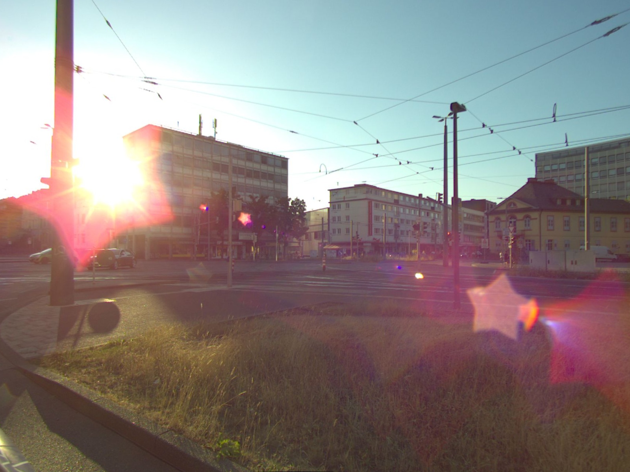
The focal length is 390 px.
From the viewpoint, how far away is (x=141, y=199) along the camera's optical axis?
58.0m

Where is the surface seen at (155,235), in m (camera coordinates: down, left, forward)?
(-0.10, 23.79, 57.44)

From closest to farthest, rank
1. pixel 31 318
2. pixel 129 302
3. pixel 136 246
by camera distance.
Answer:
pixel 31 318 → pixel 129 302 → pixel 136 246

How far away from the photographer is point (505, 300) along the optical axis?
10.6 m

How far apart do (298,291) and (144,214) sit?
2022 inches

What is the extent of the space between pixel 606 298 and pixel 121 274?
2228 centimetres

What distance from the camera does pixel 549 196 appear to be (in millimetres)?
74971

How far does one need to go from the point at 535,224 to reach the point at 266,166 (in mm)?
49565

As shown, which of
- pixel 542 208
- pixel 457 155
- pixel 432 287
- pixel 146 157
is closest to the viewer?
pixel 457 155

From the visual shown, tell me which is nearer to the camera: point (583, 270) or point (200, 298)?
point (200, 298)

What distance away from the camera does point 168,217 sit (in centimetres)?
5910

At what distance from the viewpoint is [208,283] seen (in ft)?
52.9

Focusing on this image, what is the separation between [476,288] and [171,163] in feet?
180

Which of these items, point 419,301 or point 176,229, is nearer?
point 419,301

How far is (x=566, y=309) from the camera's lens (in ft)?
30.0

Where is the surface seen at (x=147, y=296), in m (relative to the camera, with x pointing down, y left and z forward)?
(1.70, 4.81, 11.07)

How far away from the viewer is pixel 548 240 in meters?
71.1

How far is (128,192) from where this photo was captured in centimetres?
6117

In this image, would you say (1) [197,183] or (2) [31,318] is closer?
(2) [31,318]

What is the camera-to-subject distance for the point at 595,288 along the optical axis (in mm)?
14501

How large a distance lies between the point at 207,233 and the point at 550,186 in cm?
6578

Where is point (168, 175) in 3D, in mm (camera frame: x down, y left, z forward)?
(-9012, 22473, 59218)

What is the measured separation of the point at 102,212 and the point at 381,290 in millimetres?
75587
